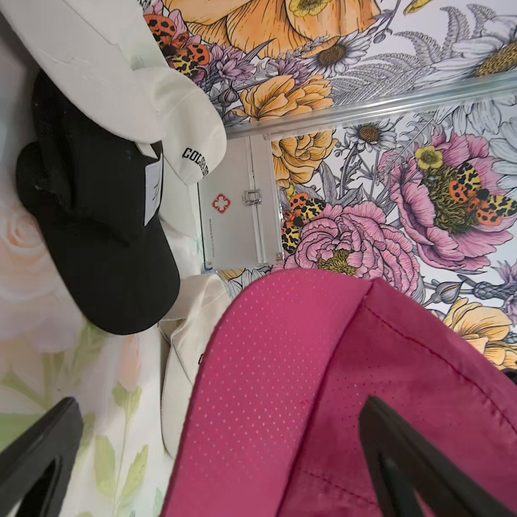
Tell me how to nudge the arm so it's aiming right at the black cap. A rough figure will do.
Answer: Left: 8 centimetres, up: 4 centimetres
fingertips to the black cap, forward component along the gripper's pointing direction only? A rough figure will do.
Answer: ~12 centimetres
